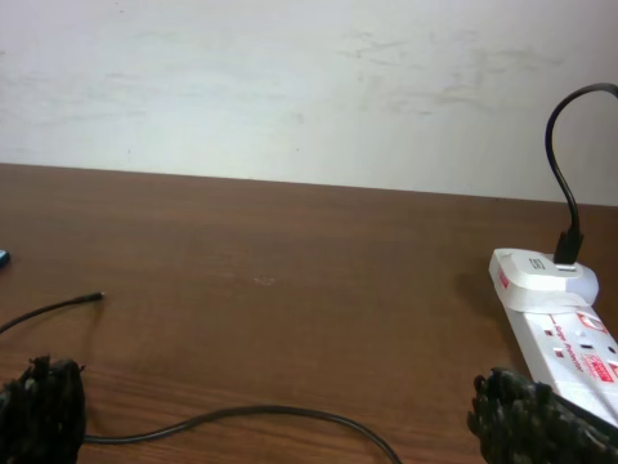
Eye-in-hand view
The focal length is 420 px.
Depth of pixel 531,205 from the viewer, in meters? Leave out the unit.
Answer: 0.593
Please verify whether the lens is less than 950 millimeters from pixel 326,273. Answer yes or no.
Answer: Yes
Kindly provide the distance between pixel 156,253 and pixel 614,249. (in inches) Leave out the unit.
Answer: 20.6
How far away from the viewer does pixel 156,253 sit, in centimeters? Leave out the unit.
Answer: 44.8
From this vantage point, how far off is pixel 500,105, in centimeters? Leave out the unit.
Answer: 55.7
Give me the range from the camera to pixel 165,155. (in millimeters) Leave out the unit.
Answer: 636
